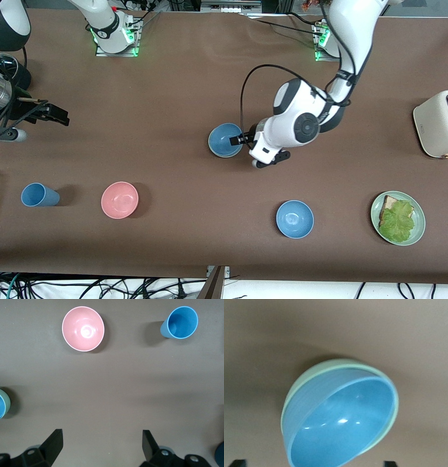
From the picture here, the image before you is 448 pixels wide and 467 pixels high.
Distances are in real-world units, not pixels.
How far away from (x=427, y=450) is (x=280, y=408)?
0.268m

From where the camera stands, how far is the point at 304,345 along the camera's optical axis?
27.6 cm

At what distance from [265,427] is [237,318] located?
0.146 metres

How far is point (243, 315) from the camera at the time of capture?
0.797 feet

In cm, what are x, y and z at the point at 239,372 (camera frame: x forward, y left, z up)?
(27.0, 10.7, 1.2)

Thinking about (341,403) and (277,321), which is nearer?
(277,321)

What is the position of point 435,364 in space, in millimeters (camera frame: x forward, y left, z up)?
(337, -136, 25)

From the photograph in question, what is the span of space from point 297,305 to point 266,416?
144 mm

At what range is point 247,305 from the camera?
9.42 inches

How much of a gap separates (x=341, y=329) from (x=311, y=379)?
6.7cm

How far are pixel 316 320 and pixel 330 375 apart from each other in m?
0.063

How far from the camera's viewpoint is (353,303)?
266 millimetres

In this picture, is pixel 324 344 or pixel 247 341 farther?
pixel 324 344

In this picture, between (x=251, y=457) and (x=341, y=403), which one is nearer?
(x=341, y=403)

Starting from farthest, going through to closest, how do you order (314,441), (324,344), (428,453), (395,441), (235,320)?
1. (428,453)
2. (395,441)
3. (314,441)
4. (324,344)
5. (235,320)

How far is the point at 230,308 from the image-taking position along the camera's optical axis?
0.237 meters

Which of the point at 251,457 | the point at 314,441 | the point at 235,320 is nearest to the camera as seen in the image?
the point at 235,320

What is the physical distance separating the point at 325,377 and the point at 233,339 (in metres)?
0.103

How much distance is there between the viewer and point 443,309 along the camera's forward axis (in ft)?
0.980

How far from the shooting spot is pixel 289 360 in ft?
0.919

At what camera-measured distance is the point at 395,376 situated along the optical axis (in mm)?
328

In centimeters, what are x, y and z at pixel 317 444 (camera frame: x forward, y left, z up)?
(30.8, 2.3, -7.6)

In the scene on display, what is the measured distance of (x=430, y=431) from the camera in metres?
0.403
